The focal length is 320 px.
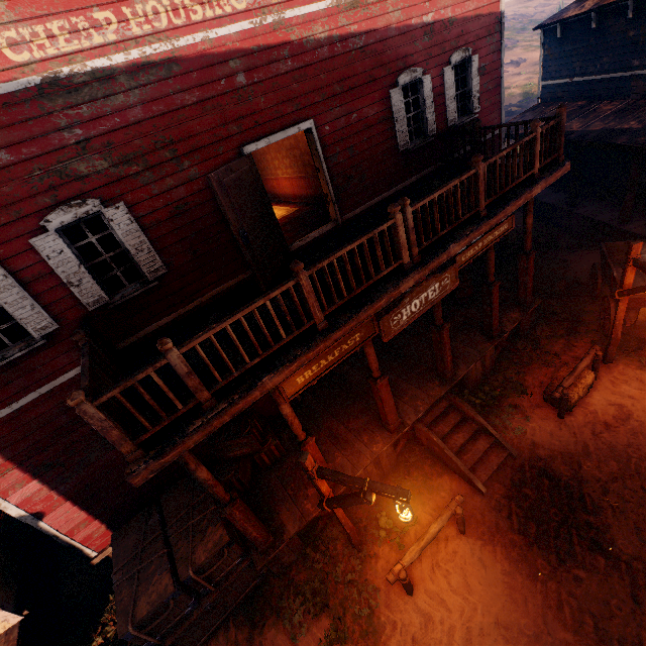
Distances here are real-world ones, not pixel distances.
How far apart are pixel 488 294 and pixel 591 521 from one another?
5.01 m

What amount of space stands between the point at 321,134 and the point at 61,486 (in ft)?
30.0

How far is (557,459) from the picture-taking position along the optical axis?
6945 millimetres

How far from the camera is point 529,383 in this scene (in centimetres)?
860

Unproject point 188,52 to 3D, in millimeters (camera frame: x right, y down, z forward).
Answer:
(-2262, -4532, 5422)

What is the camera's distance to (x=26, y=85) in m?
4.53

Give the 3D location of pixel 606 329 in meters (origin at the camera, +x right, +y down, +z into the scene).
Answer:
(7.73, 0.18, 8.82)

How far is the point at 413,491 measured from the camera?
7328 mm

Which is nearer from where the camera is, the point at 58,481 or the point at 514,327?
the point at 58,481

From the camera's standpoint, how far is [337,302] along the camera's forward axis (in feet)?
16.2

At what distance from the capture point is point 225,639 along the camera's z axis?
6238 millimetres

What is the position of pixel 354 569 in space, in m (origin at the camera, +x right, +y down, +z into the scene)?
(0.64, 4.96, 6.49)

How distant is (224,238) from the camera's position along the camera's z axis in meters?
6.73

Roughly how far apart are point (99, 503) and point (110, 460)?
1.07 m

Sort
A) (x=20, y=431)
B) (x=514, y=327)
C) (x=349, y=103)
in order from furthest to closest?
(x=514, y=327), (x=349, y=103), (x=20, y=431)

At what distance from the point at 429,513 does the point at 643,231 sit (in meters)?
11.4

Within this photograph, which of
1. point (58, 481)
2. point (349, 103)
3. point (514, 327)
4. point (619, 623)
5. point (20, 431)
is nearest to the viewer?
point (619, 623)

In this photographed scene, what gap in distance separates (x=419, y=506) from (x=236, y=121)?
28.7 ft

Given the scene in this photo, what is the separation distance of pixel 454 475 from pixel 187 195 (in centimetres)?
817

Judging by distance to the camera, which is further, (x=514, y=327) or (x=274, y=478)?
(x=514, y=327)

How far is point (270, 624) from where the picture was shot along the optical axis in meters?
6.21

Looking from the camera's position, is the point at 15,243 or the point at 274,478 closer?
the point at 15,243

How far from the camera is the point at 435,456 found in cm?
772
